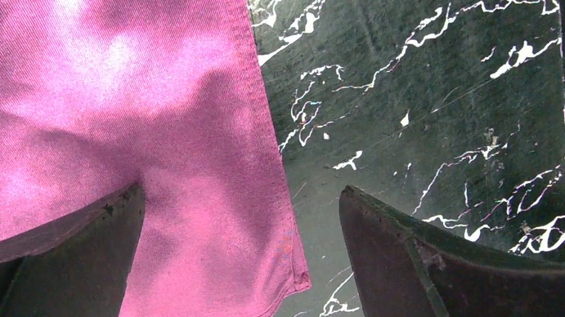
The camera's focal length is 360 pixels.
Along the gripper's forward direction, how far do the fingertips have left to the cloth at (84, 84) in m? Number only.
0.020
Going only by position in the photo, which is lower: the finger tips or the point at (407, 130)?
the finger tips
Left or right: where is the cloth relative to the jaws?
left
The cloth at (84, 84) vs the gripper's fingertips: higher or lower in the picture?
higher
